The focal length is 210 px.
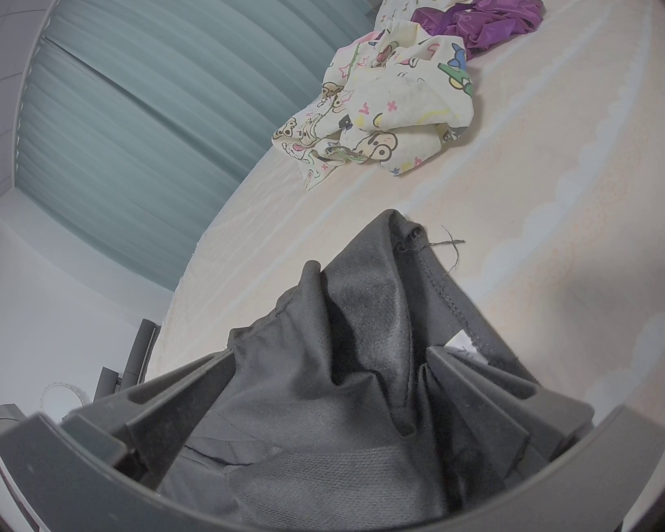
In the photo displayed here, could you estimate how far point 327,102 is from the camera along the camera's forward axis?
224mm

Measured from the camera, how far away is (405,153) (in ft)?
0.46

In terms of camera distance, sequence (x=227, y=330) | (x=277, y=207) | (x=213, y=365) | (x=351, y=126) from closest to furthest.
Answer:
(x=213, y=365) → (x=351, y=126) → (x=227, y=330) → (x=277, y=207)

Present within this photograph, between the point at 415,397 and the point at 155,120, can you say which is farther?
the point at 155,120

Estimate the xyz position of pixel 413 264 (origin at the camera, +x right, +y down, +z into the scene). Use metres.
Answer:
(0.047, 0.000, 0.118)

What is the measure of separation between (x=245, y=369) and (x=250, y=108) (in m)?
1.50

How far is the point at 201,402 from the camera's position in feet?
0.21

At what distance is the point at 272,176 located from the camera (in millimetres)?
531

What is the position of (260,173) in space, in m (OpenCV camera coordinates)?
(-0.273, -0.347, 0.728)

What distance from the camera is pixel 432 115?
11.1 centimetres

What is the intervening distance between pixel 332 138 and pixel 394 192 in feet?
0.38

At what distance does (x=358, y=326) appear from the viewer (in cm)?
10.9

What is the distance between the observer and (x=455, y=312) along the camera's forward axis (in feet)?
0.31

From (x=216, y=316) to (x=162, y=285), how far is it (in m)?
2.42

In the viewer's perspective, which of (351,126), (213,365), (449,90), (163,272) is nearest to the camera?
(213,365)

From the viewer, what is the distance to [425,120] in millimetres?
115

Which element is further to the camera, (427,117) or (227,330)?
(227,330)

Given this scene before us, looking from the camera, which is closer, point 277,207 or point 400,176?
point 400,176

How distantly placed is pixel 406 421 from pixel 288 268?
180 mm

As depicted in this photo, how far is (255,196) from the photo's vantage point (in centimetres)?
57.8

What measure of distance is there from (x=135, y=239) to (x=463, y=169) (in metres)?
2.42

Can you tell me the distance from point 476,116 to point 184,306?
83.1 cm

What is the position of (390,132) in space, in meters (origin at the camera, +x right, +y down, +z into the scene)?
(0.047, -0.103, 0.143)
